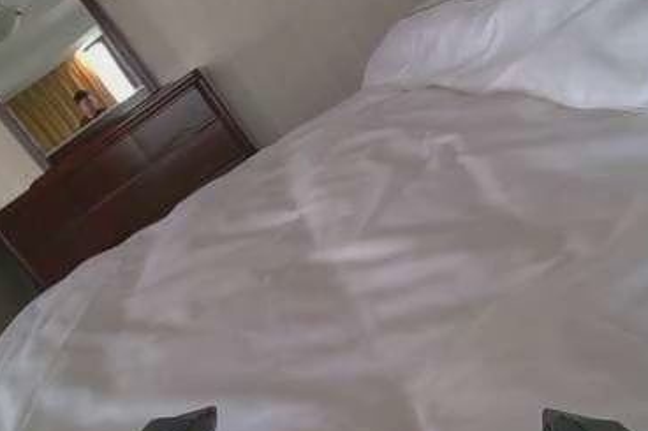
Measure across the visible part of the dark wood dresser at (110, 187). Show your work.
Real size ≈ 114.6 cm
Edge pixels: (14, 255), (225, 108)
Apparent size = √((225 − 14)² + (255 − 108)²) = 257 px
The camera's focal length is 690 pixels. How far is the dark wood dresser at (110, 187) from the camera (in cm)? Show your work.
Depth = focal length × real size / apparent size = 690 × 114.6 / 257 = 307.7 cm
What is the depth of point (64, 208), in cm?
302.7
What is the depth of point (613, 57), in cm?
54.7
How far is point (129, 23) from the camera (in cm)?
326.4
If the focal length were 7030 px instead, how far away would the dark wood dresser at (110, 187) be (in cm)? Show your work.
Depth = focal length × real size / apparent size = 7030 × 114.6 / 257 = 3134.8 cm
